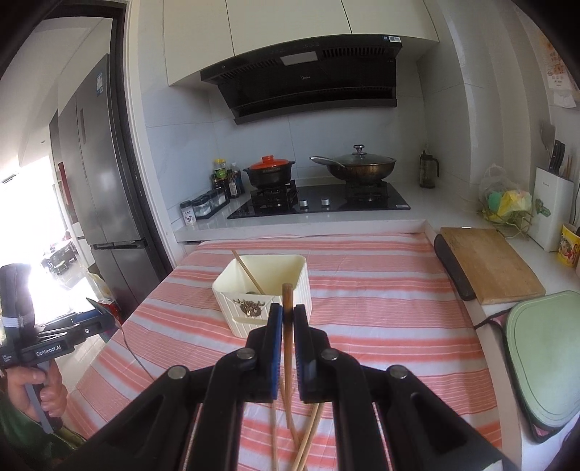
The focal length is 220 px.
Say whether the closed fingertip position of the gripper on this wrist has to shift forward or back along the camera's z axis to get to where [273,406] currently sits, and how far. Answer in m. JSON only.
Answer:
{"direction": "forward", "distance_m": 0.155}

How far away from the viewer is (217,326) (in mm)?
461

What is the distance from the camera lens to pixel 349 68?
73.9cm

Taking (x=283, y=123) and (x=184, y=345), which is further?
(x=283, y=123)

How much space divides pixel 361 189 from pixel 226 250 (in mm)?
603

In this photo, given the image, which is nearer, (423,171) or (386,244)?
(386,244)

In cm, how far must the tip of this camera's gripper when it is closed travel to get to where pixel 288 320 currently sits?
0.6

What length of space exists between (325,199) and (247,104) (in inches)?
27.12

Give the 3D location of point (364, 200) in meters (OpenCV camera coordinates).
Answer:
(0.325, -0.207, 0.869)

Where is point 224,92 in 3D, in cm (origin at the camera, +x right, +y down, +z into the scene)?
(-31.5, -81.7, 90.6)

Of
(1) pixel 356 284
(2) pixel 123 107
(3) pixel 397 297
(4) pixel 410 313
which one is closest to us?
(4) pixel 410 313

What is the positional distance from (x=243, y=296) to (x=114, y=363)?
0.394m

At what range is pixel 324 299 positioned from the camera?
1.609 feet

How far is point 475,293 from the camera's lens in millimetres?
312

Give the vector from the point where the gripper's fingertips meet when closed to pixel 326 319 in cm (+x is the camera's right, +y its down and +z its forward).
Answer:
(8.2, 10.4, 30.6)

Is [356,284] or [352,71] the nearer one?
[356,284]

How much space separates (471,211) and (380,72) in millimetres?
737

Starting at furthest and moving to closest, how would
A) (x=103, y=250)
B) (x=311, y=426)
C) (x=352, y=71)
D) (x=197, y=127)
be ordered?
(x=103, y=250)
(x=197, y=127)
(x=352, y=71)
(x=311, y=426)

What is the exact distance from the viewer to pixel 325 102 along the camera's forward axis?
3.061ft

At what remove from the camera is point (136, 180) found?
2.449 feet

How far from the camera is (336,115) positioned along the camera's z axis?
1022 mm

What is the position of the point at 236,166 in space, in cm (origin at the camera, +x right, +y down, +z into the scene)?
(-30.3, -51.5, 127.5)

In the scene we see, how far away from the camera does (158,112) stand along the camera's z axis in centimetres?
75.1

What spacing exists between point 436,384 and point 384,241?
48.7 centimetres

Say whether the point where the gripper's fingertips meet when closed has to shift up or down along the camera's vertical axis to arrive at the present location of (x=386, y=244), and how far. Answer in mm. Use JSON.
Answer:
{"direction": "up", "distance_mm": 57}

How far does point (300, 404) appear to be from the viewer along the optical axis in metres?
0.285

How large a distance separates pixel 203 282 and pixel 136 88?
2.814 feet
